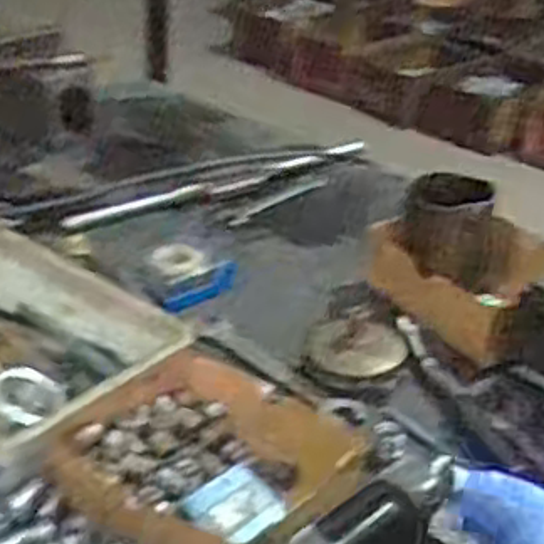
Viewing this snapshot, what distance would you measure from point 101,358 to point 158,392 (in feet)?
0.202

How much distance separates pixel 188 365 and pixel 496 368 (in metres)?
0.247

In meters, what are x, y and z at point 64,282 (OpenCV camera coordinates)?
(-0.161, 0.008, 0.791)

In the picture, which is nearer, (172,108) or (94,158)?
(94,158)

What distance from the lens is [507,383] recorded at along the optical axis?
31.27 inches

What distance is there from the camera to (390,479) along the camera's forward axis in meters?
0.438

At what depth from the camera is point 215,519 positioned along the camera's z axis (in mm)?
622

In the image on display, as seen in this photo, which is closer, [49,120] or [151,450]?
[151,450]

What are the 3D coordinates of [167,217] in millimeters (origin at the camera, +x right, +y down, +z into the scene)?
(-105, -55, 1015)

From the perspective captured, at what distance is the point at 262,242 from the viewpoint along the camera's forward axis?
1004 mm

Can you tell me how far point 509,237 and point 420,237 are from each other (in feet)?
0.287

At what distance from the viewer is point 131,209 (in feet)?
3.322

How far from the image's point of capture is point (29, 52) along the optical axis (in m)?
1.030

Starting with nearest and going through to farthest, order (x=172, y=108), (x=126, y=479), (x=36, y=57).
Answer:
1. (x=126, y=479)
2. (x=36, y=57)
3. (x=172, y=108)

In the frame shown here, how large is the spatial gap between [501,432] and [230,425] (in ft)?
0.659

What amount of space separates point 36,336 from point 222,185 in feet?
1.219

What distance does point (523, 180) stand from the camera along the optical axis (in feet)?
9.416

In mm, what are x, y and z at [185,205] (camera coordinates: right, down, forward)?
(-89, -68, 1045)

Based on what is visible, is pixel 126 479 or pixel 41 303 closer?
pixel 126 479

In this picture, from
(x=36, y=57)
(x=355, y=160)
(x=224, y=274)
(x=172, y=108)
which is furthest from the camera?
(x=172, y=108)

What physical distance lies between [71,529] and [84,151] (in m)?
0.549

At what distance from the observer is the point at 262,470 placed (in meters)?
0.686

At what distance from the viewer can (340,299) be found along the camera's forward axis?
0.879 m
